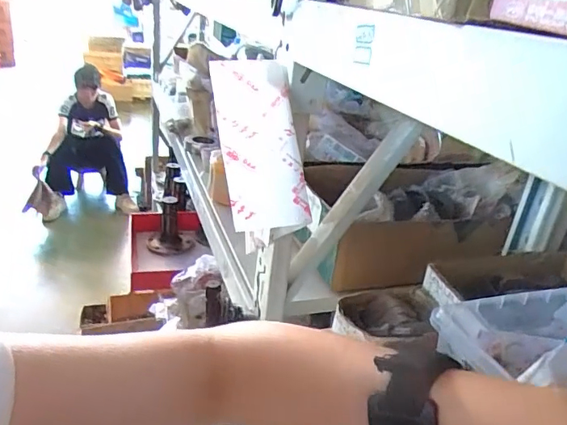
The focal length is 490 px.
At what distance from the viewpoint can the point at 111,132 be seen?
8.869ft

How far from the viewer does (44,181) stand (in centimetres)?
248.6

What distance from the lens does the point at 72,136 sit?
256.7 cm

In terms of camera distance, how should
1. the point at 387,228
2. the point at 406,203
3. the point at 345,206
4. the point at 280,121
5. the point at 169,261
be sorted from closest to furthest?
the point at 280,121 → the point at 345,206 → the point at 387,228 → the point at 406,203 → the point at 169,261

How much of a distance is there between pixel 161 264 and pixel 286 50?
95.3cm

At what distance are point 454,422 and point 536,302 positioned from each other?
34.6cm

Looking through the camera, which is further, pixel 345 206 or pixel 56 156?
pixel 56 156

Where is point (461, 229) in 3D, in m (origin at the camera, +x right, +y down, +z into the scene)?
(0.246, 0.023, 0.672)

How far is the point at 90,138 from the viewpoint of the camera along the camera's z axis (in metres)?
2.654

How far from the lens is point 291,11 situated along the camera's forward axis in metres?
0.430

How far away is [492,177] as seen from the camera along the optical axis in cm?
73.6

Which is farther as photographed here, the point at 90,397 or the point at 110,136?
the point at 110,136

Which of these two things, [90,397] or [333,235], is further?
[333,235]

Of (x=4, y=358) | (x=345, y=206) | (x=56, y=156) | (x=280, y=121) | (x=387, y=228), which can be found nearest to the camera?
(x=4, y=358)

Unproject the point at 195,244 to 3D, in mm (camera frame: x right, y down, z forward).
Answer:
(-263, 95, 1448)

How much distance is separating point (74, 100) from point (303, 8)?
2439mm

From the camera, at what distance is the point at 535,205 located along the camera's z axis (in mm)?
660

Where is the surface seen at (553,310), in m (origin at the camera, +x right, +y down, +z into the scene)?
(0.283, 0.103, 0.509)

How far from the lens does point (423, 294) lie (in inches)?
23.85

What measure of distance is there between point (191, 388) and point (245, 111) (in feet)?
0.771

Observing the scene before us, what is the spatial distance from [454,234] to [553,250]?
14.0 centimetres

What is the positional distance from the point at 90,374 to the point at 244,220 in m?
0.177

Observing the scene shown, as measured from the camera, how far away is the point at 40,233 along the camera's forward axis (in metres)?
2.526
